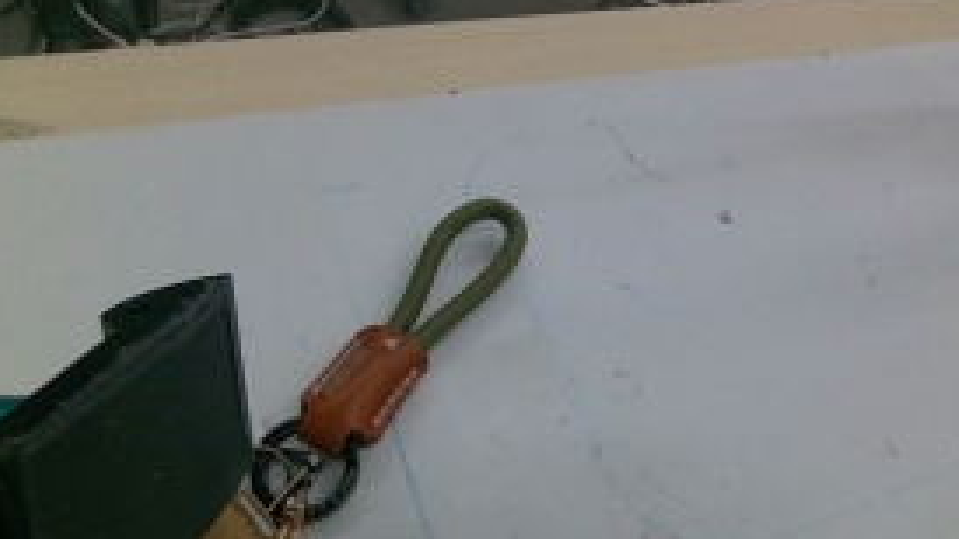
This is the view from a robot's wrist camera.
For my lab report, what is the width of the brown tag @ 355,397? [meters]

about 0.023 m

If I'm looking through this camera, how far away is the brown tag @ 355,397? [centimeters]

about 20.3 cm

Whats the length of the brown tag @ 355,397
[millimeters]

about 40 mm

